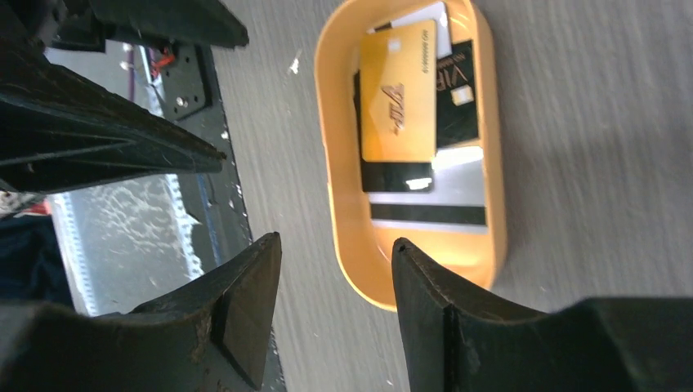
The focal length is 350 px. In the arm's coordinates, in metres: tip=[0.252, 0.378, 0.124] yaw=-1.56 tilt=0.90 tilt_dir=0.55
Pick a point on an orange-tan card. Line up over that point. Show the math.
Orange-tan card: pixel (398, 49)
Spot straight below the gripper: (422, 208)
Gap right in the picture ≈ -0.016 m
Gap up in the picture ≈ 0.103 m
Picture right, in the arm's axes = (cos(yaw), sin(yaw)) = (cos(-1.56), sin(-1.56)) = (0.011, -1.000)
Picture up, in the arm's axes = (-sin(yaw), cos(yaw)) = (1.000, 0.011)
Move = gap right × picture right + gap up × picture up = -0.016 × (0.011, -1.000) + 0.103 × (1.000, 0.011) = (0.103, 0.017) m
New position = tip + move = (0.252, 0.378) + (0.103, 0.017) = (0.355, 0.395) m
Distance to move = √(0.103² + 0.017²) = 0.104 m
Lined up before the move (within 0.02 m)? 0.104 ≥ 0.02, so no
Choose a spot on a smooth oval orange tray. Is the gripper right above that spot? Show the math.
Smooth oval orange tray: pixel (470, 253)
Spot straight below the gripper: (422, 208)
Gap right in the picture ≈ 0.032 m
Gap up in the picture ≈ -0.027 m
Picture right, in the arm's axes = (cos(yaw), sin(yaw)) = (cos(-1.56), sin(-1.56)) = (0.011, -1.000)
Picture up, in the arm's axes = (-sin(yaw), cos(yaw)) = (1.000, 0.011)
Move = gap right × picture right + gap up × picture up = 0.032 × (0.011, -1.000) + (-0.027) × (1.000, 0.011) = (-0.027, -0.032) m
New position = tip + move = (0.252, 0.378) + (-0.027, -0.032) = (0.225, 0.346) m
Distance to move = √((-0.027)² + (-0.032)²) = 0.042 m
Lined up (within 0.02 m)? 0.042 ≥ 0.02, so no
